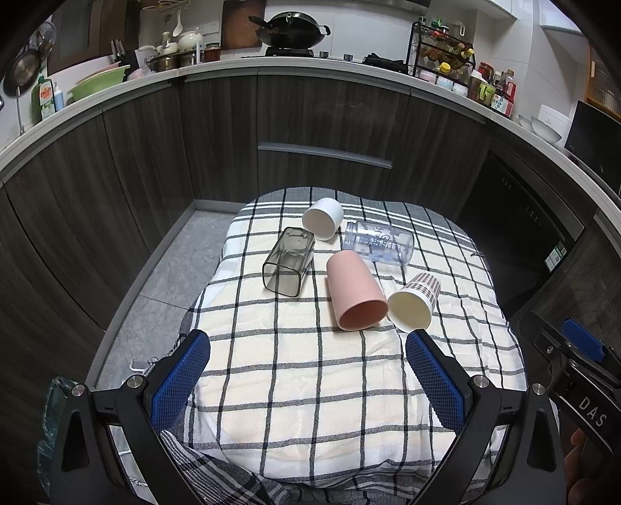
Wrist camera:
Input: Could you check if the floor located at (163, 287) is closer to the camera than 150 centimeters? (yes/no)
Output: Yes.
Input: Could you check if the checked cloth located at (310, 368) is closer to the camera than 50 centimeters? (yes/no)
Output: Yes.
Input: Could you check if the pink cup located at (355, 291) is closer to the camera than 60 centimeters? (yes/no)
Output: Yes.
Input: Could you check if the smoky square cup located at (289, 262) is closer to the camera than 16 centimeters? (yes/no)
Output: No.
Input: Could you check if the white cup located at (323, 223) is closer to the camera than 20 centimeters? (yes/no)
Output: No.
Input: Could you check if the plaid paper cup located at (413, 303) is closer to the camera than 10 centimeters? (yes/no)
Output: No.
